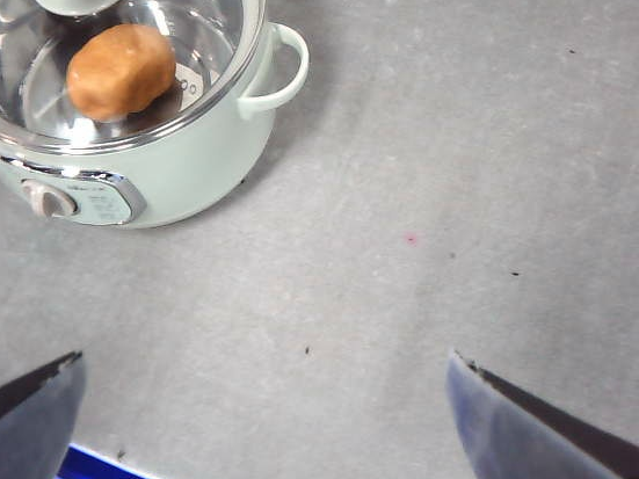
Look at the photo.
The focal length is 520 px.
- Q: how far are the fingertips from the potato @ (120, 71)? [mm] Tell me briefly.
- Straight-line range from the fingertips to the potato @ (120, 71): 341 mm.
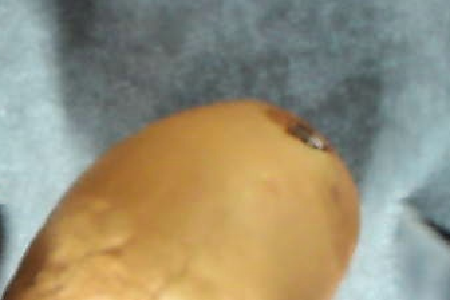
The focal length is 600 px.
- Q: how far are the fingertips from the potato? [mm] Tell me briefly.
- Straight-line range from the fingertips to the potato: 22 mm.
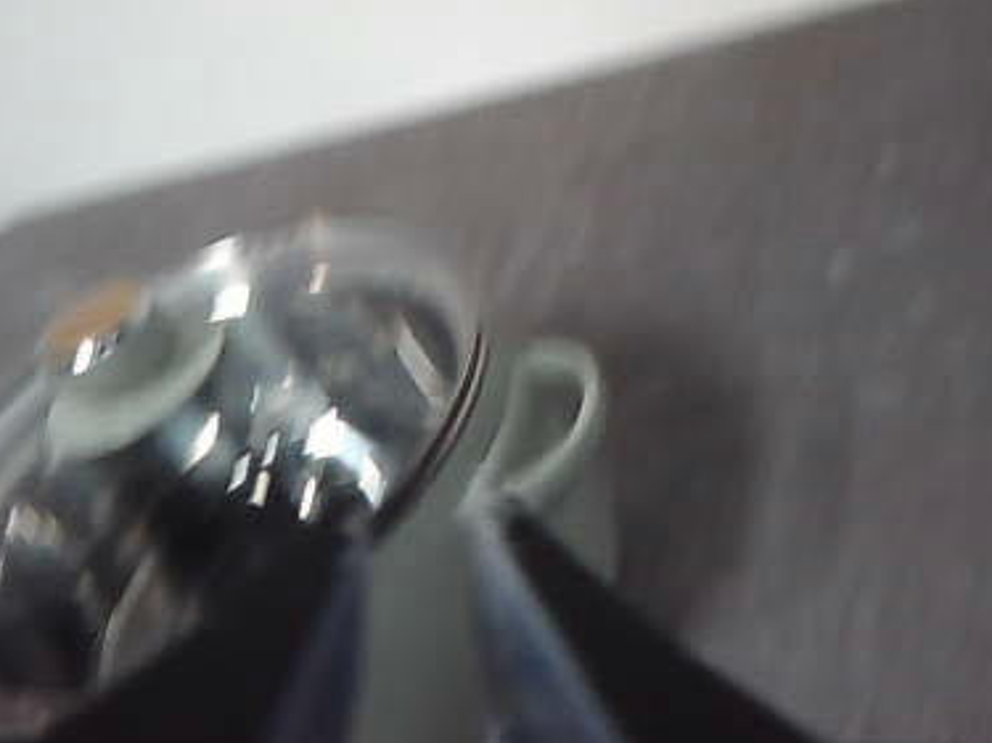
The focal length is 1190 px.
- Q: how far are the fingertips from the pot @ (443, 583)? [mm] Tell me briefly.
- Straight-line range from the fingertips to the pot @ (443, 583): 243 mm.
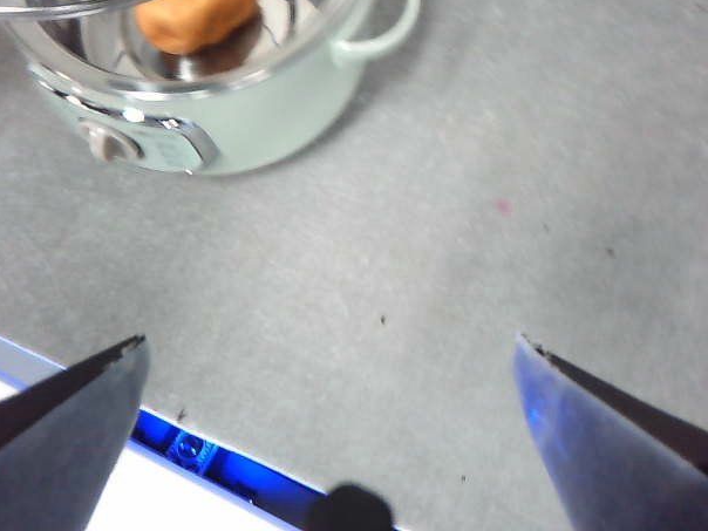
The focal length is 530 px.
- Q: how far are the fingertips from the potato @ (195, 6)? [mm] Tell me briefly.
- Straight-line range from the fingertips to the potato @ (195, 6): 301 mm.
